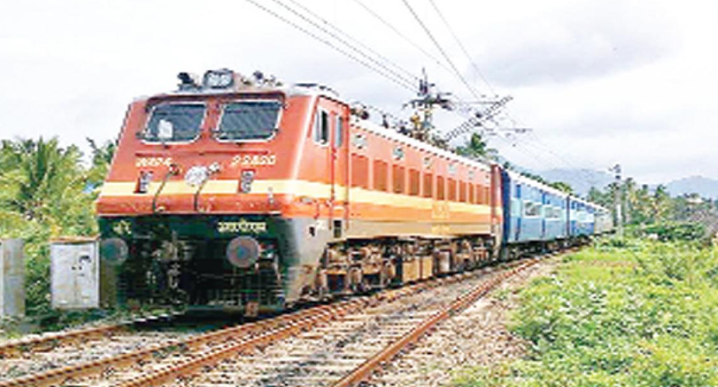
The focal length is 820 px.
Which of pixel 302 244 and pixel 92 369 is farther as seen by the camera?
pixel 302 244

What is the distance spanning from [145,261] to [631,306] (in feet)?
23.1

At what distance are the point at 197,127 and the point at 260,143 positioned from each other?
113 centimetres

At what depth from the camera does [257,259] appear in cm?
1078

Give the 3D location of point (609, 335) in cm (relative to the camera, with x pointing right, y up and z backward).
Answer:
(299, -170, -974)

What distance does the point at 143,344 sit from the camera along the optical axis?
10117 millimetres

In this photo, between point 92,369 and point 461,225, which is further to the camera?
point 461,225

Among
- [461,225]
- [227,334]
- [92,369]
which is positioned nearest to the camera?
[92,369]

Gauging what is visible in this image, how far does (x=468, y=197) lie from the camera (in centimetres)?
2243

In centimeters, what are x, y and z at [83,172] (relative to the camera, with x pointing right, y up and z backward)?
(-784, 60, -2330)

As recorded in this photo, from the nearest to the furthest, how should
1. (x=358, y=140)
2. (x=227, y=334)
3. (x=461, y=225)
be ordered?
(x=227, y=334)
(x=358, y=140)
(x=461, y=225)

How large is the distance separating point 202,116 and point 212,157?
856 mm

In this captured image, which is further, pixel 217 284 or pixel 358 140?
pixel 358 140

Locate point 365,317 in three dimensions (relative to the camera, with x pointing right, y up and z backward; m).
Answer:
(0.09, -1.91, -12.55)

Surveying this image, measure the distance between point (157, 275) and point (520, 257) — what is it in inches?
980

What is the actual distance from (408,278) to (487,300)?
8.32ft

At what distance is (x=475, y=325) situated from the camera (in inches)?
464

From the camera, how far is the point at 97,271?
14029 mm

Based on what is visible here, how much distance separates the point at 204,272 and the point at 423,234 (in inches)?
275

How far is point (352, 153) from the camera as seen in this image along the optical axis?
44.8 ft

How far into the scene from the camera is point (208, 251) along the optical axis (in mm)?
11605

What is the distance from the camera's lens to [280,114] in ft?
39.2

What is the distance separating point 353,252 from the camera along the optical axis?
14.2 m
